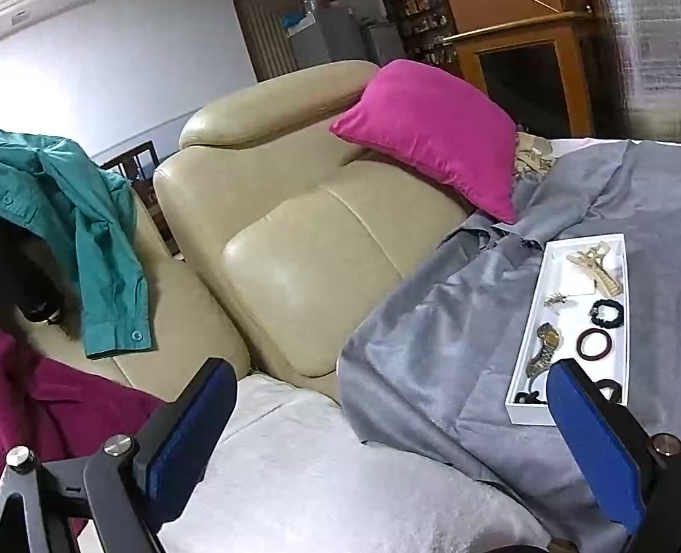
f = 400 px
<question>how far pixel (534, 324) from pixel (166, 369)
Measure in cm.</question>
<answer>About 56.5 centimetres.</answer>
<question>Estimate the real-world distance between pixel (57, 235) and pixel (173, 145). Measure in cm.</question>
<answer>They're about 359.6 centimetres apart.</answer>
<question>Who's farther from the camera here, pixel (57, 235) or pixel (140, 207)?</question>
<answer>Pixel (140, 207), by depth.</answer>
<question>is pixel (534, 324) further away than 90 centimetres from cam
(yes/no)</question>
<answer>No</answer>
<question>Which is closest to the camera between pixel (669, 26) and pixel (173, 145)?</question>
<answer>It looks like pixel (669, 26) is nearer.</answer>
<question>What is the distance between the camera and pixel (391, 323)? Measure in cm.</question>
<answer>Roughly 63.6 centimetres.</answer>
